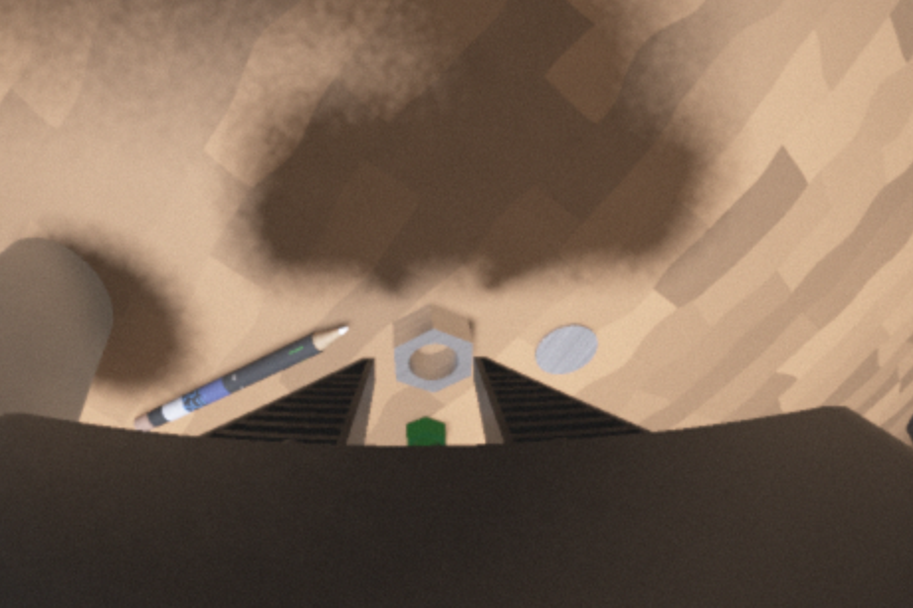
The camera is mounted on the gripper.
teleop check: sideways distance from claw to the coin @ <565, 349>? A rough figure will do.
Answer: 5 cm right
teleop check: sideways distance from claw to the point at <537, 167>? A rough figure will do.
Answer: 3 cm right
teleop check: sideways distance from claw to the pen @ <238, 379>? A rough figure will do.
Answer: 7 cm left
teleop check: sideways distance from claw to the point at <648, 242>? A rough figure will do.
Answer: 8 cm right
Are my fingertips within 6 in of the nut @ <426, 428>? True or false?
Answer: True
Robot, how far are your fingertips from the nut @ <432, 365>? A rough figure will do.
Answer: Around 5 cm
